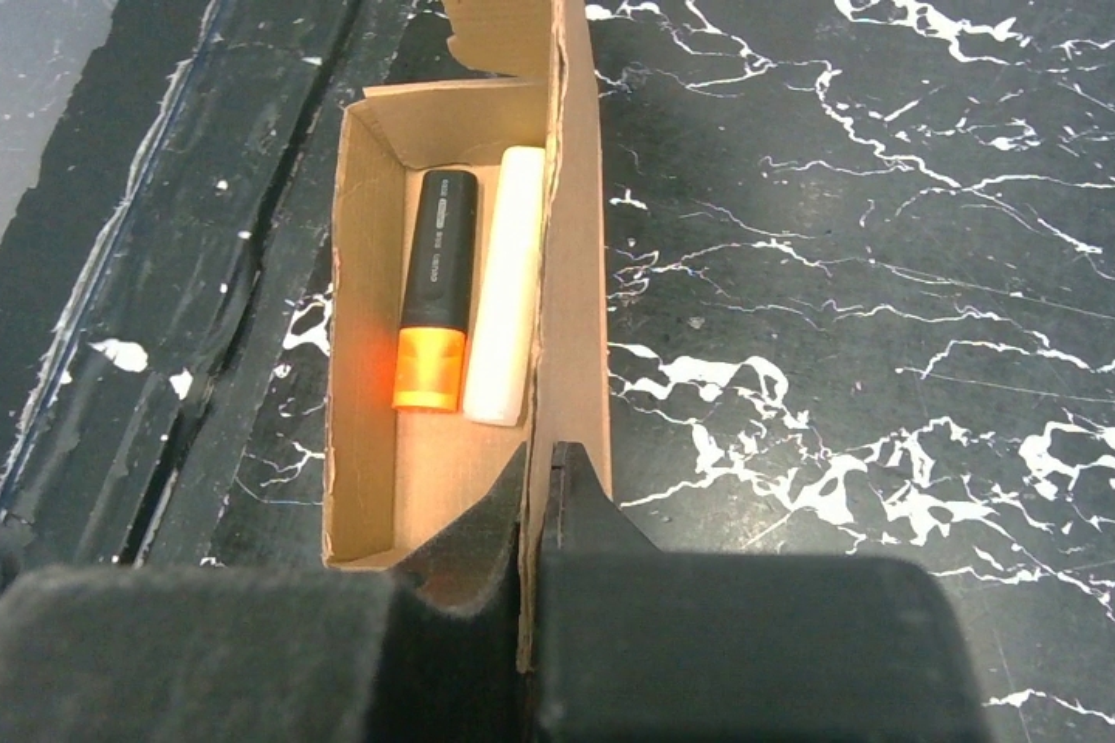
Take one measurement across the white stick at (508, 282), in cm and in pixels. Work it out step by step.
Physical size: about 11.1 cm
Edges: (488, 424), (529, 148)
Size in pixels = sqrt((529 - 488)^2 + (424 - 148)^2) = 279 px
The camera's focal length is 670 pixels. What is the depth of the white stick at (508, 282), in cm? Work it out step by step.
Depth = focal length * physical size / size in pixels = 670 * 11.1 / 279 = 26.7 cm
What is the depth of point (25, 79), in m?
0.34
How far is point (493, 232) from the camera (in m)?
0.27
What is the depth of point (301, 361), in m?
0.29
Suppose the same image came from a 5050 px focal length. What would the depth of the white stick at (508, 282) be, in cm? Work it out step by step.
Depth = focal length * physical size / size in pixels = 5050 * 11.1 / 279 = 200.9 cm
